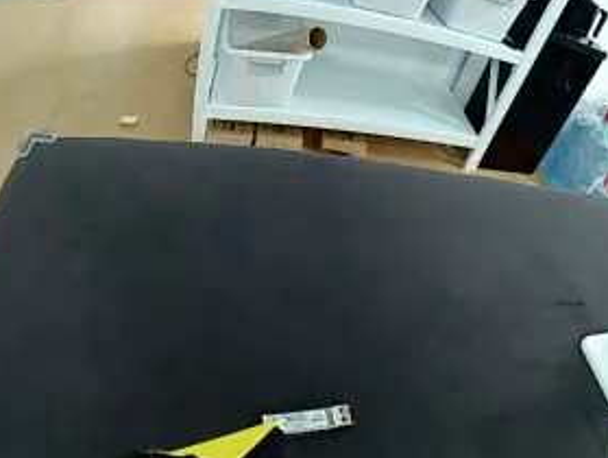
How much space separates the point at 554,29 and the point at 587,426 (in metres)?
1.785

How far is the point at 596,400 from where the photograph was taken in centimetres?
30.4

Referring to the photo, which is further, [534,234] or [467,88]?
[467,88]

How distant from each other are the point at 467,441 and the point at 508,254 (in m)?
0.211

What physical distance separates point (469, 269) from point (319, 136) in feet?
4.589

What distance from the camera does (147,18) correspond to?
2376 mm

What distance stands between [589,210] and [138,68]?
2.003m

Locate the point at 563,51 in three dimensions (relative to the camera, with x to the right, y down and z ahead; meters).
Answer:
(0.978, -0.744, 1.522)

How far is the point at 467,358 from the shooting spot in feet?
1.053

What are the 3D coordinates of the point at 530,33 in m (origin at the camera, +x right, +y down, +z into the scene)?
(0.811, -0.776, 1.492)

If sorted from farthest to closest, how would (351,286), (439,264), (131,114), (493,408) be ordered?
(131,114) → (439,264) → (351,286) → (493,408)

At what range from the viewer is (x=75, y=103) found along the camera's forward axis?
5.591ft

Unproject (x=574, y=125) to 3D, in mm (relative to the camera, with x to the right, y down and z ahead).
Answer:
(1201, -505, 1797)

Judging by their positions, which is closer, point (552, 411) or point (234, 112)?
point (552, 411)

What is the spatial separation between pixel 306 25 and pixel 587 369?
4.741 feet

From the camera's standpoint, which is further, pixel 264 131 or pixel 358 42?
pixel 358 42

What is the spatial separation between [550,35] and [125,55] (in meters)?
1.902

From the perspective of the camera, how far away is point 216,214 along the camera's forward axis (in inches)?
14.86

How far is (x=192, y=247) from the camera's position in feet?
1.139

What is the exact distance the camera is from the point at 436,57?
1929mm

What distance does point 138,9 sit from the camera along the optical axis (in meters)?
2.456

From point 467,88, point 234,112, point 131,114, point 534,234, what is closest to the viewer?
point 534,234

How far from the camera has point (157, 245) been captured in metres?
0.342
